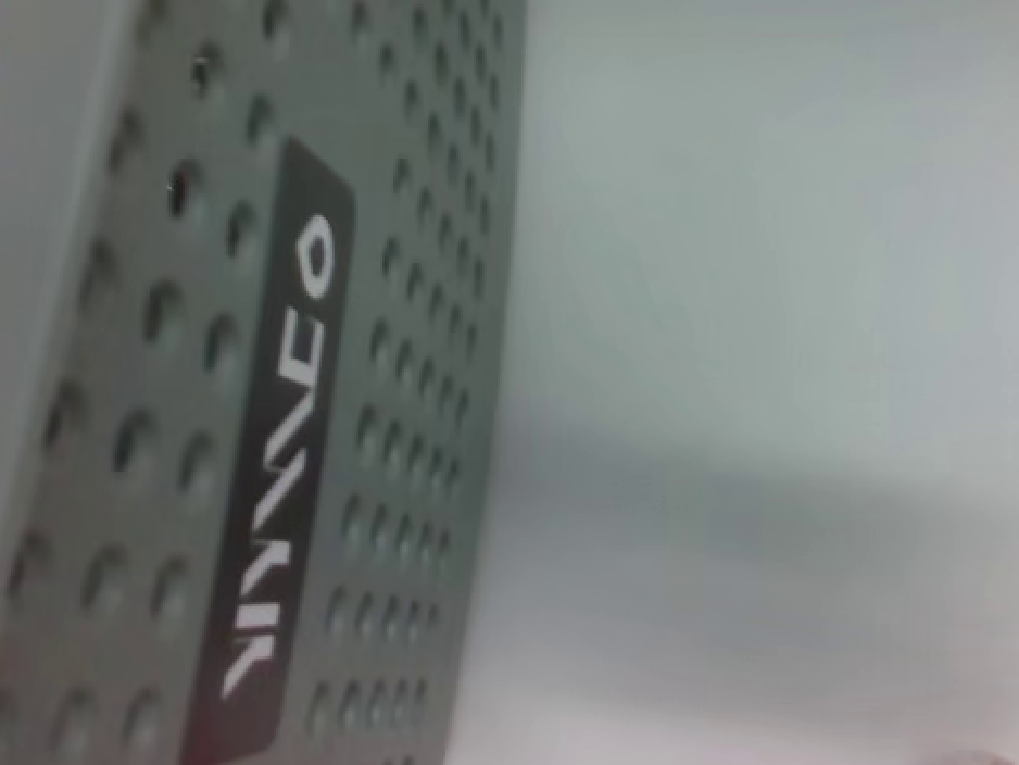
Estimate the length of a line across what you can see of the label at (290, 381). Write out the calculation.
Actual size ~ 5.7 cm
Edge pixels: (227, 761), (326, 168)
Apparent size = sqrt((326 - 227)**2 + (761 - 168)**2) = 601 px
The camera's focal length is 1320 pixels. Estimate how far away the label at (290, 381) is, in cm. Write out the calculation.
Depth = focal length * actual size / apparent size = 1320 * 5.7 / 601 = 12.5 cm
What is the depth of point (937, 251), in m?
0.223
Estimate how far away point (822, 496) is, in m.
0.215
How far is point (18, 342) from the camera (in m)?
0.074
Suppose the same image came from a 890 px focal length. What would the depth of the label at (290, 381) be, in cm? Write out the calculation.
Depth = focal length * actual size / apparent size = 890 * 5.7 / 601 = 8.4 cm
